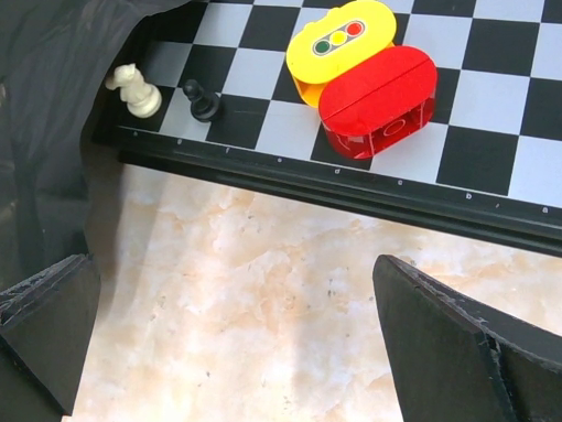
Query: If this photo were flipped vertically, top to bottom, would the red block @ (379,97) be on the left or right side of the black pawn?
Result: right
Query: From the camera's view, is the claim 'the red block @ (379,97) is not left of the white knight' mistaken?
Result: no
